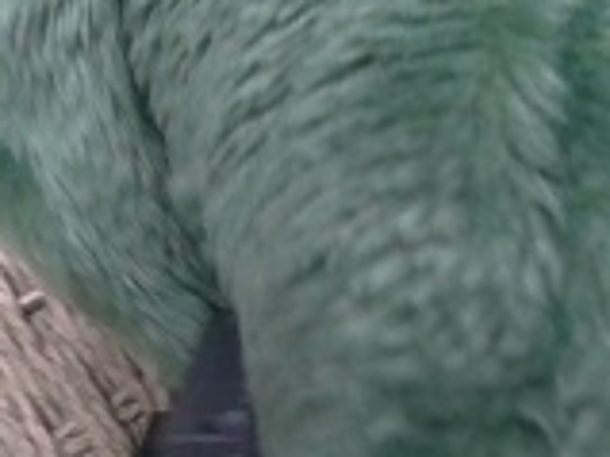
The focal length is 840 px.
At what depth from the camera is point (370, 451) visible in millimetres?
64

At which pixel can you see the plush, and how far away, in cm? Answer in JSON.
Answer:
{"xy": [489, 240], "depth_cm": 6.6}

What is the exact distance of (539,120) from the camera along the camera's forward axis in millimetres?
69

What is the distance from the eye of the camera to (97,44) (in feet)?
0.274

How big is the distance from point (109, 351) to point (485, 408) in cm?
9.4

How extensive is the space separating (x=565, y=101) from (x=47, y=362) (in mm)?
104

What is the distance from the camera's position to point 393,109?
70mm

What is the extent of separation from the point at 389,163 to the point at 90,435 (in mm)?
93

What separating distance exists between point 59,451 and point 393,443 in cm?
9.3

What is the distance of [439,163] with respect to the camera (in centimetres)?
6.8

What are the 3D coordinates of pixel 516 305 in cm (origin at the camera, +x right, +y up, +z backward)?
(1.7, -0.6, -6.5)

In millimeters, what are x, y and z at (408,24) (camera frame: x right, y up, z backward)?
(9, 17, -71)

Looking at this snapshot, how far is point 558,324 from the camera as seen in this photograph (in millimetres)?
65

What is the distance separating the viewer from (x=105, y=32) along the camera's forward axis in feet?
0.273

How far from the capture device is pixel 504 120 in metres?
0.069
